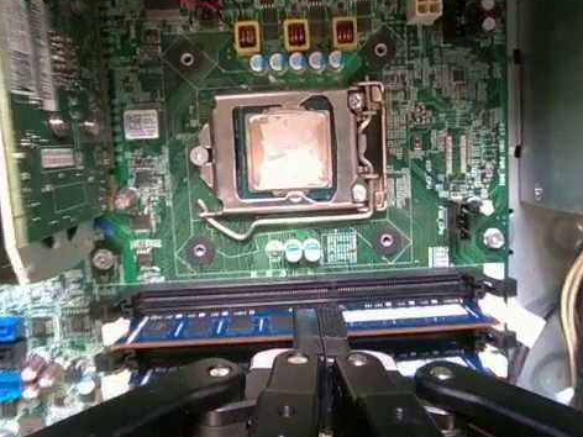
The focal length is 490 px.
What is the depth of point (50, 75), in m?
0.14
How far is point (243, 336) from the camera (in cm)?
19.0
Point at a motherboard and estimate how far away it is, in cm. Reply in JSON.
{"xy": [232, 90], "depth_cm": 19.0}
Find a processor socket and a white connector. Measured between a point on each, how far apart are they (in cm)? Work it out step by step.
Processor socket: at (287, 151), depth ~ 18.8 cm
White connector: at (424, 4), depth ~ 17.7 cm
Gap in the image plane ~ 7.2 cm
Depth gap = 18.8 - 17.7 = 1.1 cm
Total distance = sqrt(gap in the image plane**2 + depth gap**2) = sqrt(7.2**2 + 1.1**2) = 7.3 cm
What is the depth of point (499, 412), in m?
0.10
